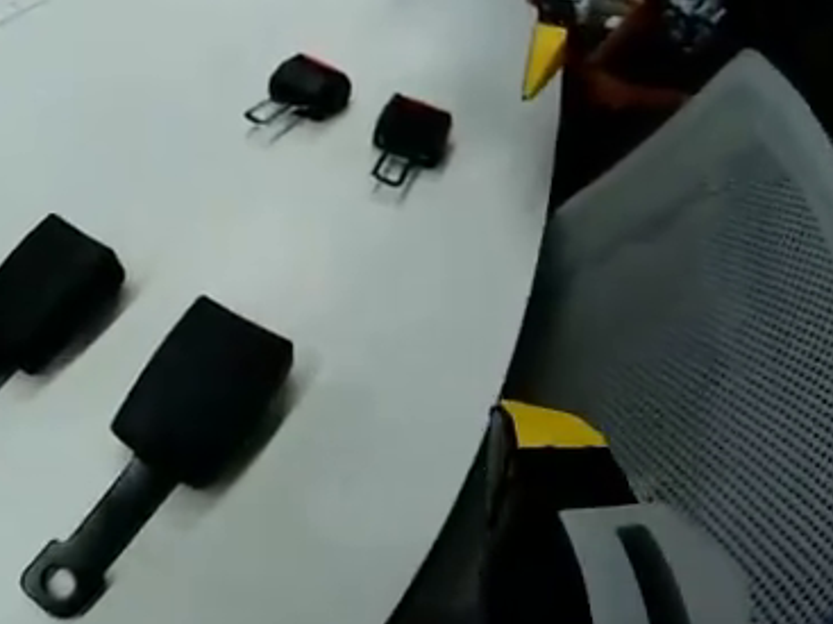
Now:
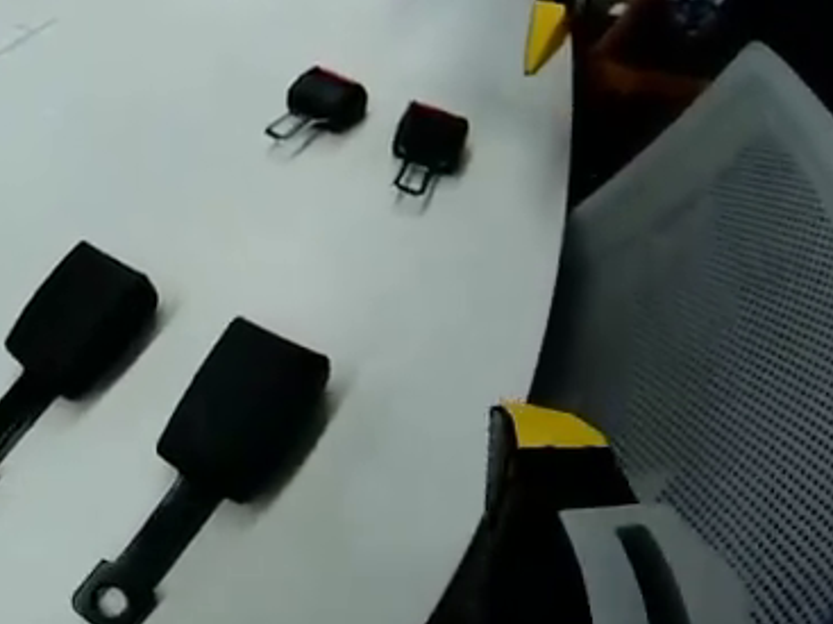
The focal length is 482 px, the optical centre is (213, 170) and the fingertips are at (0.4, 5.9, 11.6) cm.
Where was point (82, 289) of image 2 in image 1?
[48, 261]
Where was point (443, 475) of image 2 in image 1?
[409, 471]
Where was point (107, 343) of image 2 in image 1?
[69, 317]
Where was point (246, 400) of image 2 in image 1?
[206, 382]
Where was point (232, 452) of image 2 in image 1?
[189, 435]
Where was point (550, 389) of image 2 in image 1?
[525, 385]
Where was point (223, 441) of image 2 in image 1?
[181, 423]
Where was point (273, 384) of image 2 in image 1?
[235, 367]
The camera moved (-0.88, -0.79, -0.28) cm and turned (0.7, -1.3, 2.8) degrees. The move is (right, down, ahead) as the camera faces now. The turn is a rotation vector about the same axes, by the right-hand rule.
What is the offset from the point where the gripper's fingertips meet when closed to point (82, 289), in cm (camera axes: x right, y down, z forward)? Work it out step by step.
In image 1: (48, 261)
Lens distortion: too large to triangulate
Estimated depth ≈ 23.3 cm
Right of the camera ≈ -6.6 cm
Down from the camera ≈ 6.0 cm
From the fingertips = (right, down, depth) − fingertips = (-6.6, 6.0, 23.3) − (0.4, 5.9, 11.6) = (-7.0, 0.1, 11.7) cm
Between the fingers? no
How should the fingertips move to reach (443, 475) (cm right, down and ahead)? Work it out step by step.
In image 1: (409, 471)
Lens distortion: too large to triangulate
Estimated depth ≈ 17.0 cm
Right of the camera ≈ 10.5 cm
Down from the camera ≈ 13.9 cm
From the fingertips = (right, down, depth) − fingertips = (10.5, 13.9, 17.0) − (0.4, 5.9, 11.6) = (10.1, 8.0, 5.4) cm
Between the fingers? no
